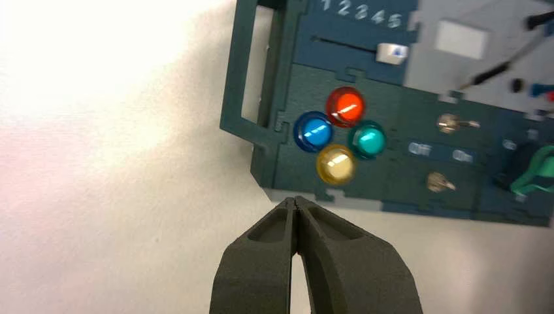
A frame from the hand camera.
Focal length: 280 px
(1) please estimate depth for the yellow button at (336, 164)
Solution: Somewhere near 23.9 centimeters.
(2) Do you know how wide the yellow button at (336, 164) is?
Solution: Best guess: 3.3 centimeters.
